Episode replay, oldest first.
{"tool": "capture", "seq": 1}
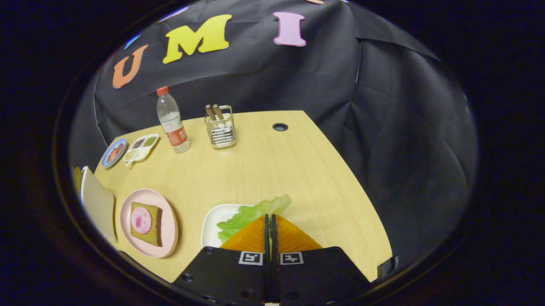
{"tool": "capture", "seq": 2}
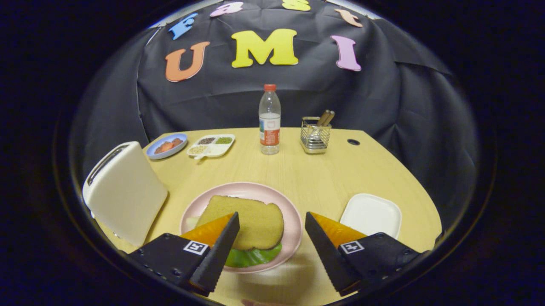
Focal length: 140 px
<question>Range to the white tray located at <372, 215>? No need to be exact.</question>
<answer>21 cm</answer>
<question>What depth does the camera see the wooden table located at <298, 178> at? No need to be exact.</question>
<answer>33 cm</answer>
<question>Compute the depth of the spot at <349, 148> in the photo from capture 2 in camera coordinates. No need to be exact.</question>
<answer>49 cm</answer>
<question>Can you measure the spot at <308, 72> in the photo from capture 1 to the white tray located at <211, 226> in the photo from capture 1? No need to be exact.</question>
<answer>86 cm</answer>
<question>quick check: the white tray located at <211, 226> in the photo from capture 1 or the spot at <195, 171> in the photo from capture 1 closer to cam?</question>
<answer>the white tray located at <211, 226> in the photo from capture 1</answer>
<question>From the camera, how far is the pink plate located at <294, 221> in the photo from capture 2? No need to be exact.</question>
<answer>21 cm</answer>
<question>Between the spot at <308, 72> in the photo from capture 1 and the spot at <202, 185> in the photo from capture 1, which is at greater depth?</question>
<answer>the spot at <308, 72> in the photo from capture 1</answer>
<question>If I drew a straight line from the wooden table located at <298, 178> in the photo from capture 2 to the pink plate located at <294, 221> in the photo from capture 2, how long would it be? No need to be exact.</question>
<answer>14 cm</answer>
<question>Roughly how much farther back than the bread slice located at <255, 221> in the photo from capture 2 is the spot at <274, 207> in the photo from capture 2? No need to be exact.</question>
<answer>3 cm</answer>
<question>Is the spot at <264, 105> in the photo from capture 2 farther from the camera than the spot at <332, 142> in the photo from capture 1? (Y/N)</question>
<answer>N</answer>
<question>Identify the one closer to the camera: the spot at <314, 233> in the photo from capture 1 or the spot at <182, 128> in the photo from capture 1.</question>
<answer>the spot at <314, 233> in the photo from capture 1</answer>
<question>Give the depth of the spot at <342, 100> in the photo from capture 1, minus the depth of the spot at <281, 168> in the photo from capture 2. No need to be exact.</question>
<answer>35 cm</answer>
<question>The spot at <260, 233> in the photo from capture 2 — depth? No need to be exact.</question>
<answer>16 cm</answer>
